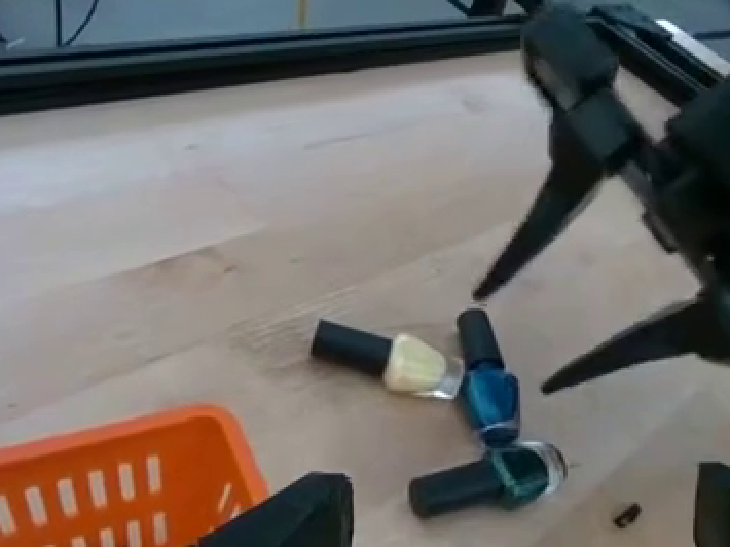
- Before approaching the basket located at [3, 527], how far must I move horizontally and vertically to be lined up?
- Correction is 124 millimetres left and 38 millimetres down.
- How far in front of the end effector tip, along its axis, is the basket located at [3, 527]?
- Estimated 43 millimetres.
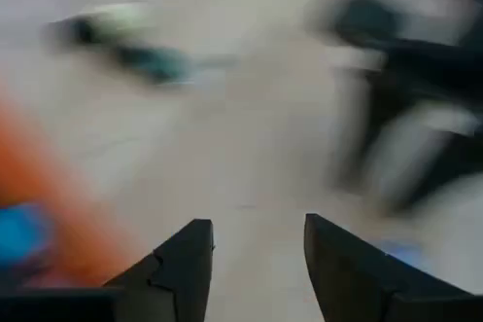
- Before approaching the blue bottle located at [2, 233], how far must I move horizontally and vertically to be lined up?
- Correction is 111 millimetres left and 19 millimetres down.
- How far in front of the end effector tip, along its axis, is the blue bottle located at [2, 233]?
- Estimated 24 millimetres.
